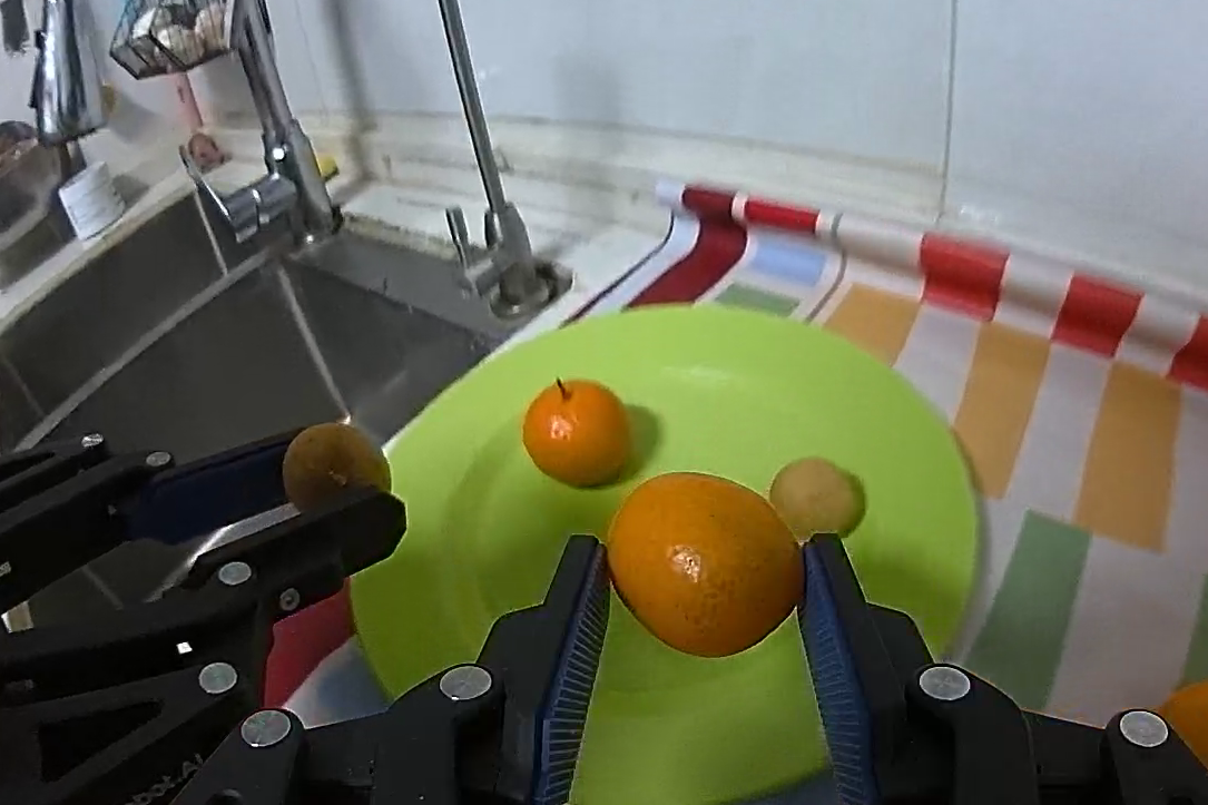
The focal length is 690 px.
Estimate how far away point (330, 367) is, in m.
0.38
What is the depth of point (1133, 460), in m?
0.24
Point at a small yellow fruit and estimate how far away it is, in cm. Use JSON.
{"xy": [813, 494], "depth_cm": 21.8}
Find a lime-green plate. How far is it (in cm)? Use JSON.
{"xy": [733, 393], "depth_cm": 28.8}
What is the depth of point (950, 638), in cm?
17.9
